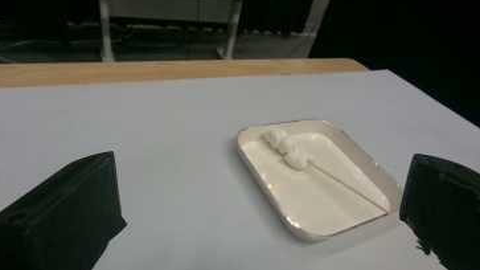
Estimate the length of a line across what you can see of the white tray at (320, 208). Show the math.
Physical span ≈ 14.5 cm
Edge pixels: (287, 122), (355, 225)
Apparent span = sqrt((355 - 287)^2 + (225 - 122)^2) = 123 px
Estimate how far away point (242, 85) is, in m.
0.444
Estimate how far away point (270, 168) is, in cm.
31.4
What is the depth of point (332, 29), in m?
1.255
